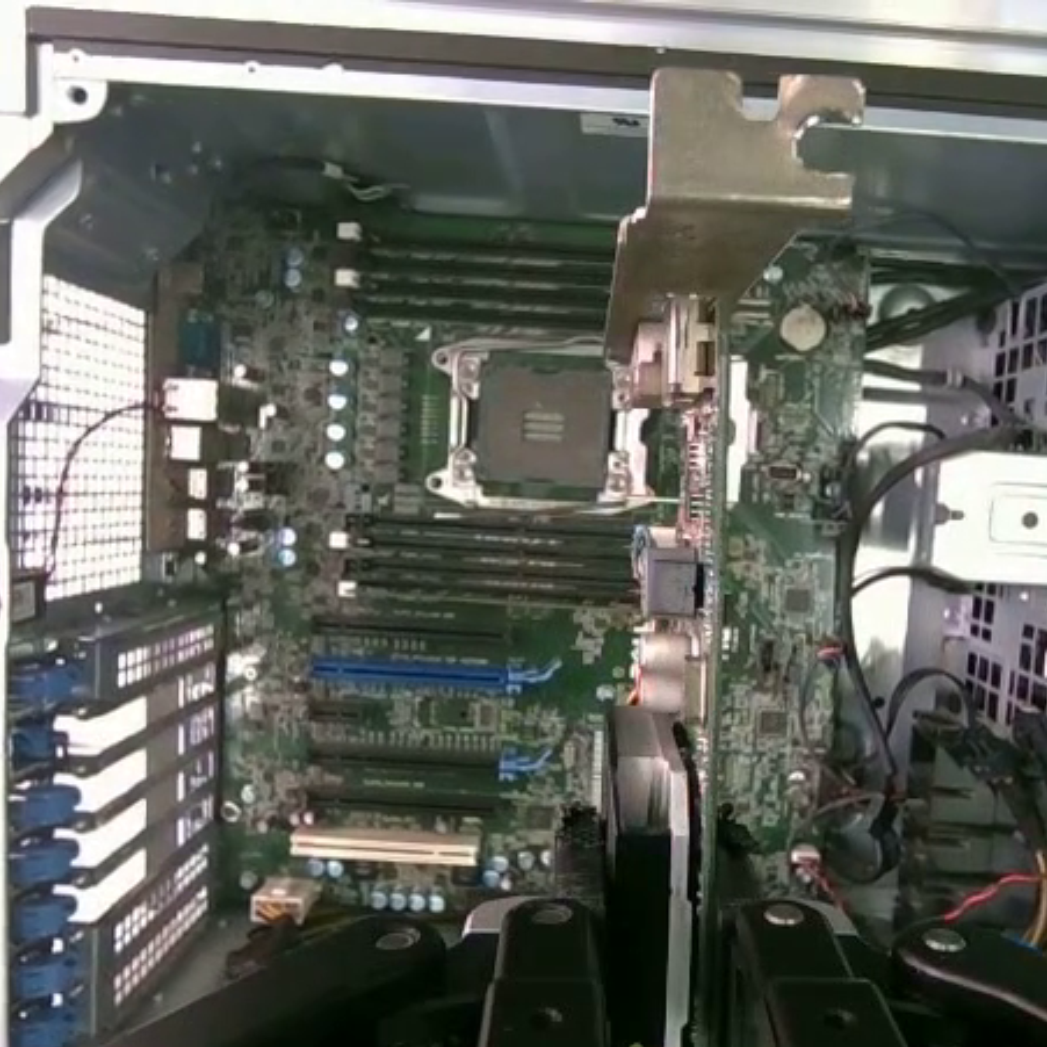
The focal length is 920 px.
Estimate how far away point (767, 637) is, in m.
0.424
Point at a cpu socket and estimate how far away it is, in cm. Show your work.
Position in the image: (546, 428)
Edge pixels: (450, 425), (638, 430)
Size in the image = sqrt((638 - 450)^2 + (430 - 425)^2) = 188 px
Actual size: about 8.5 cm
Distance from the camera = focal length * actual size / size in the image = 920 * 8.5 / 188 = 41.6 cm
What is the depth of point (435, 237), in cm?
40.5
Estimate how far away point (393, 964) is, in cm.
9.3
